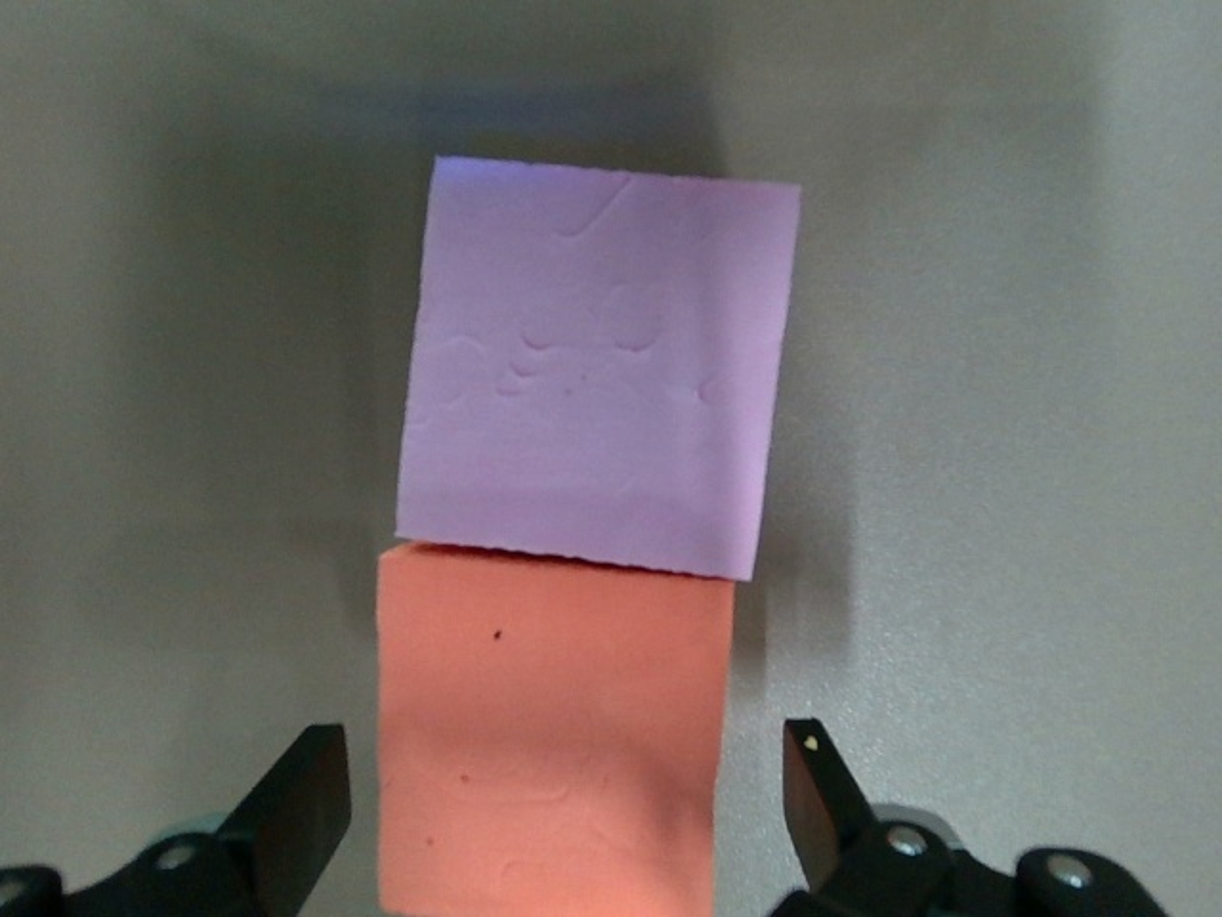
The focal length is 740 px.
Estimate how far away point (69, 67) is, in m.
0.187
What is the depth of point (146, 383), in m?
0.188
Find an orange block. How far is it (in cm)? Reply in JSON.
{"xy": [550, 736], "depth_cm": 12.1}
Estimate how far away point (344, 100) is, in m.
0.180
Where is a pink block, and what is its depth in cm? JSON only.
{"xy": [596, 392], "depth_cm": 11.8}
